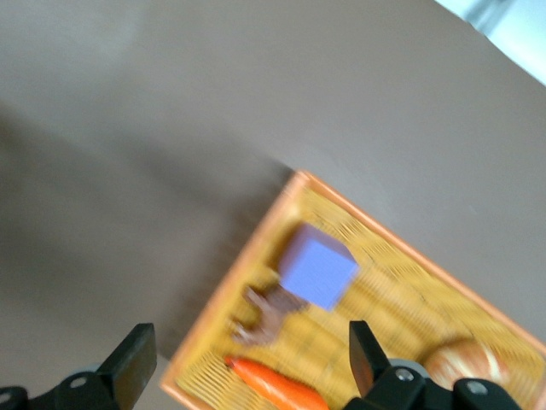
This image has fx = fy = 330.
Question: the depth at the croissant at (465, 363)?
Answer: Approximately 0.389 m.

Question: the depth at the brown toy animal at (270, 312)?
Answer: Approximately 0.379 m.

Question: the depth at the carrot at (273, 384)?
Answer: Approximately 0.402 m.

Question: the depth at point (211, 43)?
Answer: Approximately 0.377 m.

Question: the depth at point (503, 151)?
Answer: Approximately 0.408 m.

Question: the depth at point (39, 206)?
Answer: Approximately 0.386 m.

